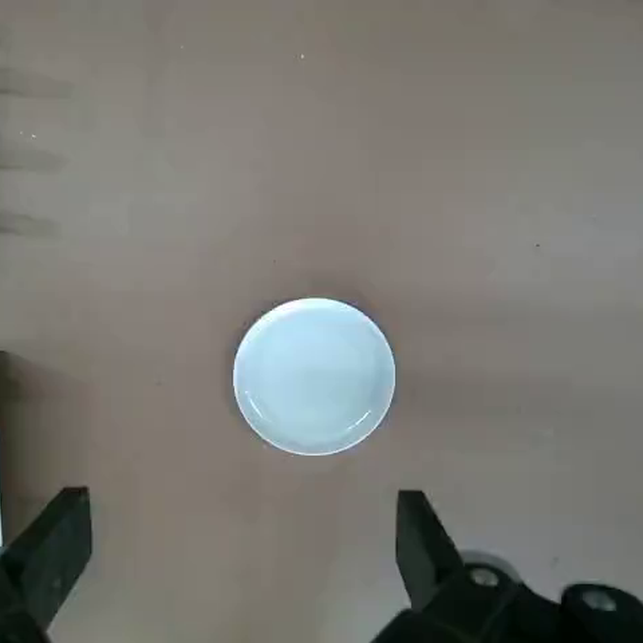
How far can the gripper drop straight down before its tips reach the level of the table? 452 mm
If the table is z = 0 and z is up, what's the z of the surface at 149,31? 0 mm
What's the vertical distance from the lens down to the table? 598 mm
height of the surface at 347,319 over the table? 17 mm
